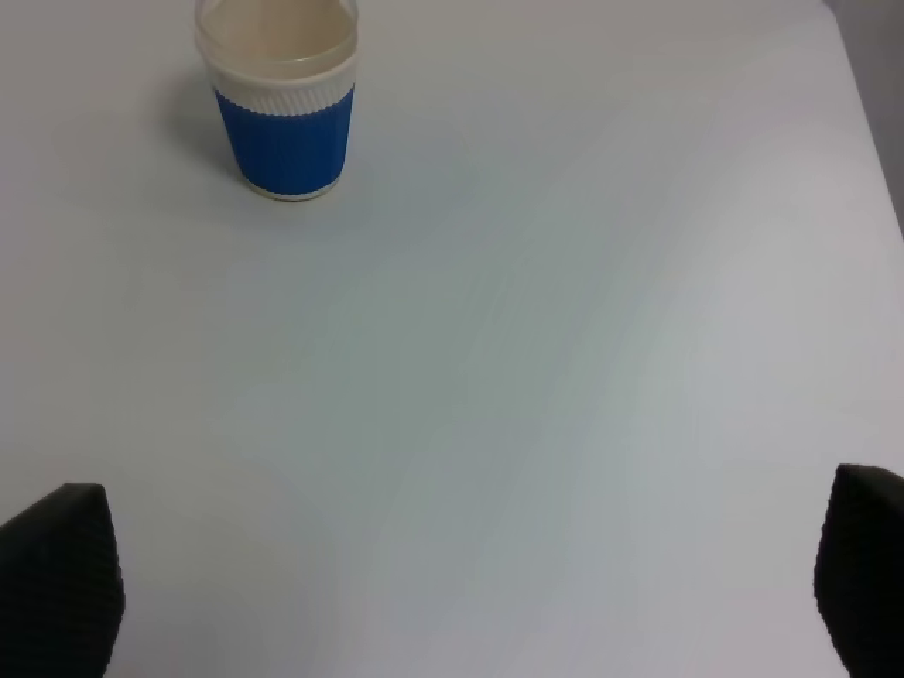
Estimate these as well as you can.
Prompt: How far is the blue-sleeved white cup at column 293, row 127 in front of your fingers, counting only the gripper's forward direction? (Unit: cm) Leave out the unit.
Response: 24.3

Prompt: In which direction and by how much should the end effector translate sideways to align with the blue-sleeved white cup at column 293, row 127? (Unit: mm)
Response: left: 58

